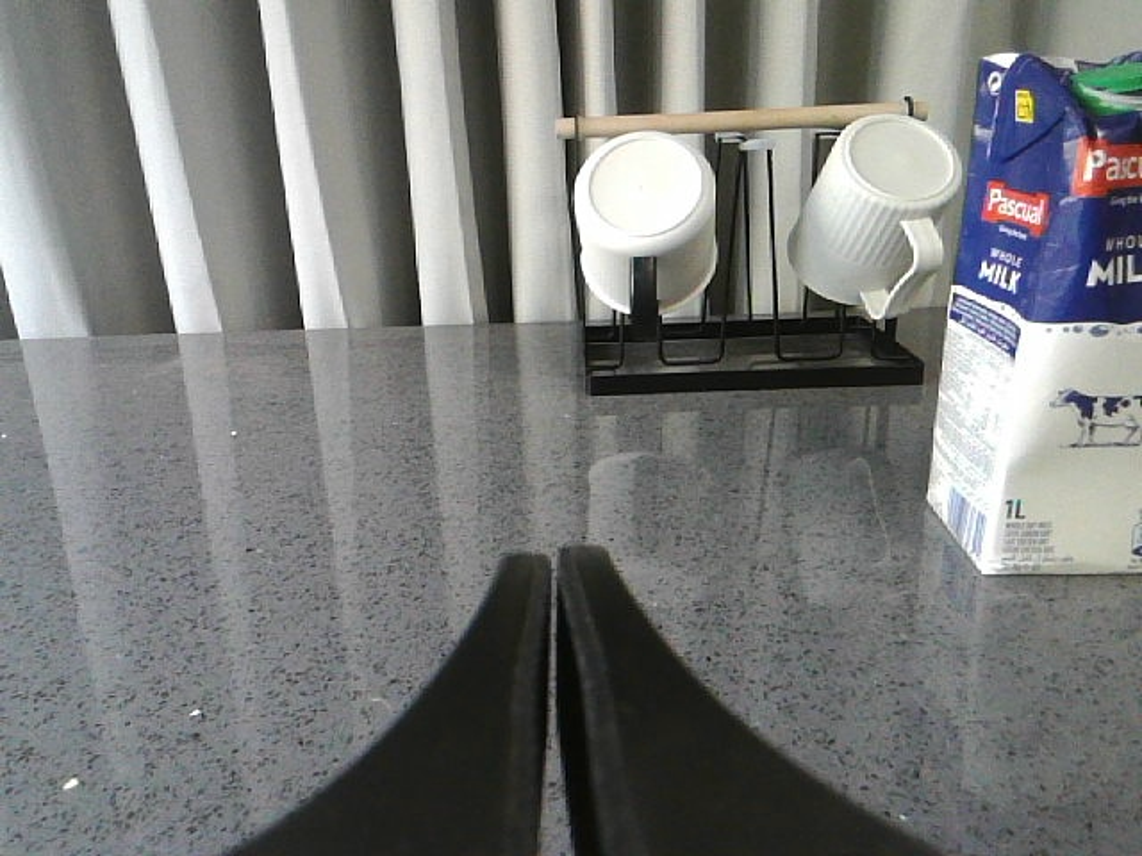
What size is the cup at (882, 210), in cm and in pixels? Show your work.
Physical span ≈ 11.6 cm
Edges: (841, 302), (922, 123)
Span in pixels = √((922 - 841)² + (302 - 123)²) = 196 px
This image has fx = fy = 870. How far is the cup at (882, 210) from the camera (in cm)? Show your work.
Depth = focal length × physical span / span in pixels = 870 × 11.6 / 196 = 51.5 cm
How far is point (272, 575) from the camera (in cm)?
38.5
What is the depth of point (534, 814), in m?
0.07
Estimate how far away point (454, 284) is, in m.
0.76
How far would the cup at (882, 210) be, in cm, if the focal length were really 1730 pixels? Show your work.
Depth = focal length × physical span / span in pixels = 1730 × 11.6 / 196 = 102.4 cm
